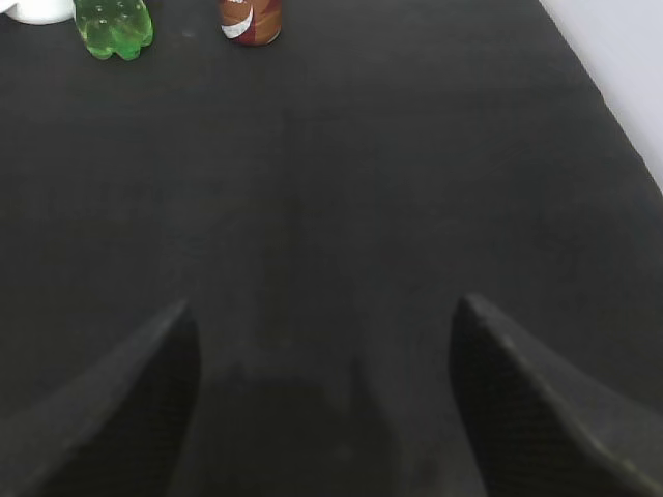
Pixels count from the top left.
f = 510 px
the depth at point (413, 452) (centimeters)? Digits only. 25.0
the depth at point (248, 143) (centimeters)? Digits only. 36.9
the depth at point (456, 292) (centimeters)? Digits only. 30.1
